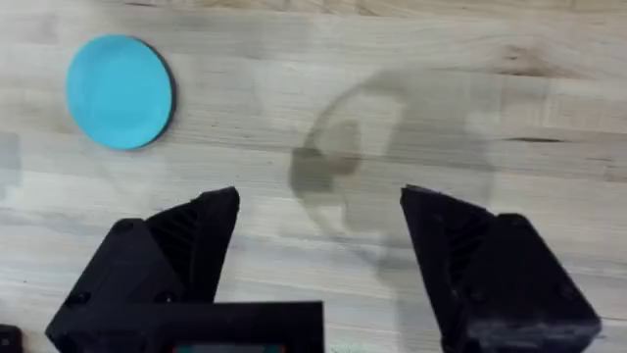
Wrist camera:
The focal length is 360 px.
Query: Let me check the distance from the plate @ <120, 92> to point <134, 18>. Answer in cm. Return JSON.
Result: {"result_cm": 7.6}
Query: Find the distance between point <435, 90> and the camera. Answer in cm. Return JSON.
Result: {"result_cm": 33.9}
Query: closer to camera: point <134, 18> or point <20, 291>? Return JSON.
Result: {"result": "point <134, 18>"}
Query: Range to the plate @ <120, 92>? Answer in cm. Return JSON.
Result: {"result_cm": 36.9}
